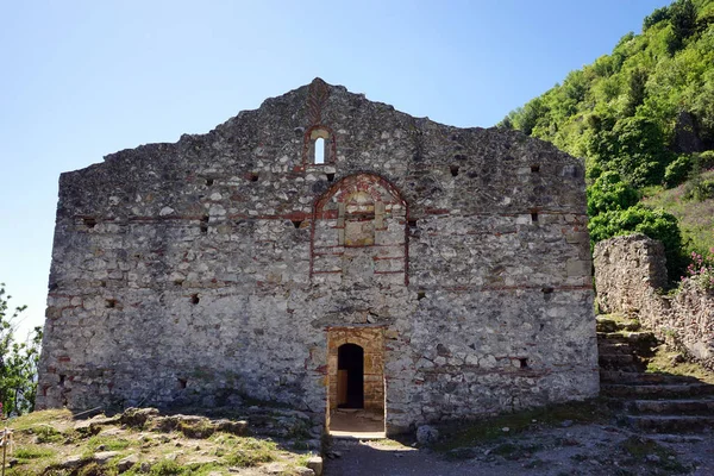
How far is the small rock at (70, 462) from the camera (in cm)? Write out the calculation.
Edges: (60, 464), (83, 460)
Real span ≈ 32.1 cm
Apparent span = √((83 − 60)² + (464 − 460)²) = 23 px
Focal length ≈ 520 px
Distance = focal length × real span / apparent span = 520 × 32.1 / 23 = 725.7 cm
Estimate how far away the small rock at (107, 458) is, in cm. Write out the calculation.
Edges: (92, 458), (119, 454)
Real span ≈ 37.4 cm
Apparent span = √((119 − 92)² + (458 − 454)²) = 27 px
Distance = focal length × real span / apparent span = 520 × 37.4 / 27 = 720.3 cm
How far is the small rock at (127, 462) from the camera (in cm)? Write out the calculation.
Edges: (117, 468), (138, 457)
Real span ≈ 31.8 cm
Apparent span = √((138 − 117)² + (468 − 457)²) = 24 px
Distance = focal length × real span / apparent span = 520 × 31.8 / 24 = 689.0 cm
